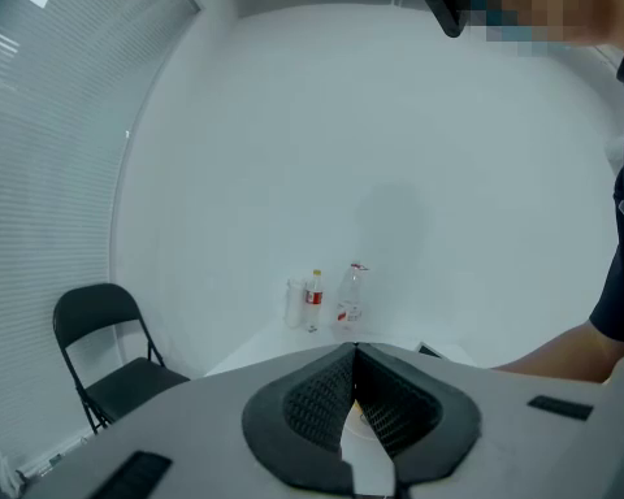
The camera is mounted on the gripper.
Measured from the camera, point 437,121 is 65.0 cm away.
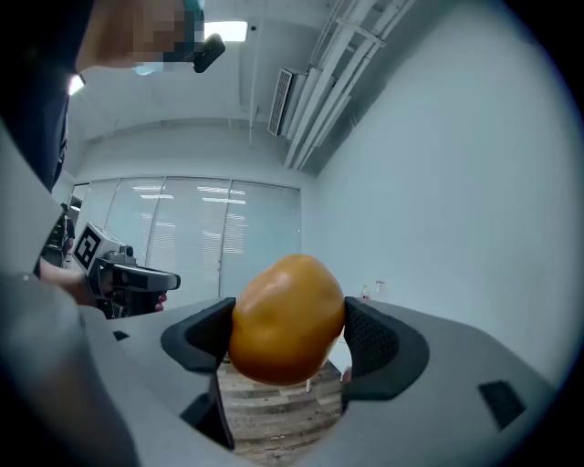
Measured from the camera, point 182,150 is 193.9 cm away.
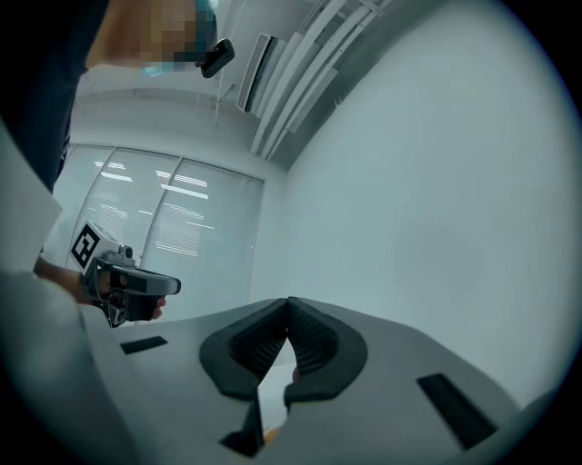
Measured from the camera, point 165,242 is 111.1 cm away.
